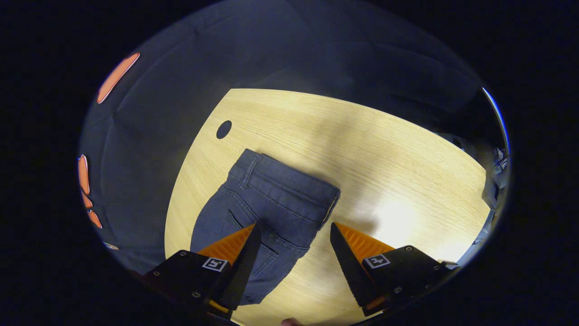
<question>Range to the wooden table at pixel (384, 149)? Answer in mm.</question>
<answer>~174 mm</answer>
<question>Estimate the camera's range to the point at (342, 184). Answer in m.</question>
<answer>~0.190 m</answer>
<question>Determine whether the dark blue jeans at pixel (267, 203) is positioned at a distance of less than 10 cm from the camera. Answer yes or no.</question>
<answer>no</answer>
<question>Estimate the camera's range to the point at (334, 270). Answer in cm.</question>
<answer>~15.6 cm</answer>
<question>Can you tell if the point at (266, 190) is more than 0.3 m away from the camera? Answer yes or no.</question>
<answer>no</answer>
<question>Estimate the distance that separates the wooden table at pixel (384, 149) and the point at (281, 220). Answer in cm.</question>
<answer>~17.7 cm</answer>
